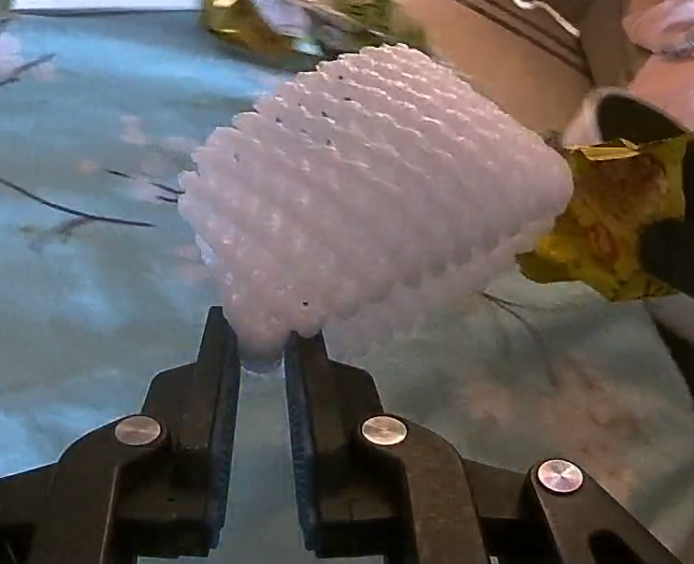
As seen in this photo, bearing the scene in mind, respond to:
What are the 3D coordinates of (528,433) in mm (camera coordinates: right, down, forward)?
(68, 58, 204)

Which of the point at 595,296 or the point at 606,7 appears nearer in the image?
the point at 595,296

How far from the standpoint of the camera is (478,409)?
202 millimetres

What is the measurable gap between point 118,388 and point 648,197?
0.161m

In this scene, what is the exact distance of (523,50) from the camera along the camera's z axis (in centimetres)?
154.7

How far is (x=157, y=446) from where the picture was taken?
0.077 metres

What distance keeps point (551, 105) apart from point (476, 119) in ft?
4.748

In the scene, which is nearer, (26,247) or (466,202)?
(466,202)

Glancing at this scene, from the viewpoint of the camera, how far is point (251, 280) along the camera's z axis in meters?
0.099

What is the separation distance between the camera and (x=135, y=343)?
0.164 metres

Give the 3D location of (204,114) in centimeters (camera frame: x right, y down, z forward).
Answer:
(-5.7, -6.7, 22.0)

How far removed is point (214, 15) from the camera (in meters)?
0.229

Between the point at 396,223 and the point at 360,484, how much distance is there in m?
0.045

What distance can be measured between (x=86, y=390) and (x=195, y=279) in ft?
0.173

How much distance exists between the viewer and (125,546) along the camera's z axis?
67 mm

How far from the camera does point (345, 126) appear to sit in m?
0.107

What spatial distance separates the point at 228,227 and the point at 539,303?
170 millimetres

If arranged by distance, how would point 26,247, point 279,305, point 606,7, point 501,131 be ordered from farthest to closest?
point 606,7
point 26,247
point 501,131
point 279,305

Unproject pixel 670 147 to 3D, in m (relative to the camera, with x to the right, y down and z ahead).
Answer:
(0.097, -0.034, 0.148)

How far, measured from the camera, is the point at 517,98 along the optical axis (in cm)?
134.3

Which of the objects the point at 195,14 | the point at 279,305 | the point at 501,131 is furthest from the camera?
the point at 195,14

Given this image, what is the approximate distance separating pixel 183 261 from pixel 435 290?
0.104m
